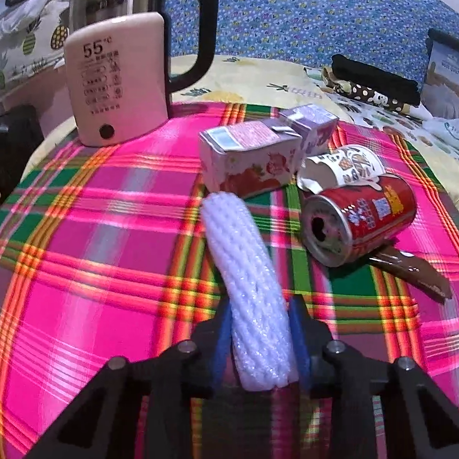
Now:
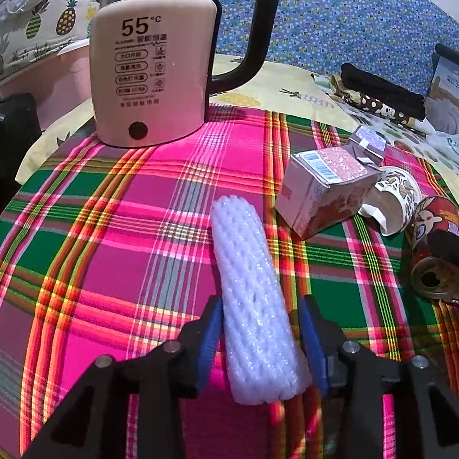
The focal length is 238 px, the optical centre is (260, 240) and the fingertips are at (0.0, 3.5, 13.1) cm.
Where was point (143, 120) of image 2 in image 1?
[109, 123]
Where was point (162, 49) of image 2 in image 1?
[116, 63]
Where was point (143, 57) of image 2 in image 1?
[102, 72]
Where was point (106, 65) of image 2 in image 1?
[76, 82]
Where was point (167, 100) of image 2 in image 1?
[127, 104]
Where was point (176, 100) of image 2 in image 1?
[136, 104]
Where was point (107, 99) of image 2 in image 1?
[81, 109]
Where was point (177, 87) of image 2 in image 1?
[135, 92]
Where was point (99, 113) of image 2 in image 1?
[78, 120]
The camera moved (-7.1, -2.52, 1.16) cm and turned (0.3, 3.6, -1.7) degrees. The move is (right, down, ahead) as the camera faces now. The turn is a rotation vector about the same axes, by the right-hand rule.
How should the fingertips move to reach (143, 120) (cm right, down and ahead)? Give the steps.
Match in image 1: (109, 123)
Lens distortion: too large to triangulate
Depth ~ 19.0 cm
Right of the camera ~ -11.4 cm
Down from the camera ~ -11.8 cm
From the fingertips = (right, down, depth) - fingertips = (-11.4, -11.8, 19.0) - (0.0, 3.5, 13.1) = (-11.4, -15.3, 5.9) cm
If I closed now, would that point be between the fingertips? no
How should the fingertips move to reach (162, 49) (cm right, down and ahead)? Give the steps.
Match in image 1: (116, 63)
Lens distortion: too large to triangulate
Depth ~ 14.2 cm
Right of the camera ~ -8.5 cm
Down from the camera ~ -16.7 cm
From the fingertips = (right, down, depth) - fingertips = (-8.5, -16.7, 14.2) - (0.0, 3.5, 13.1) = (-8.5, -20.2, 1.1) cm
If I closed now, would that point be between the fingertips? no
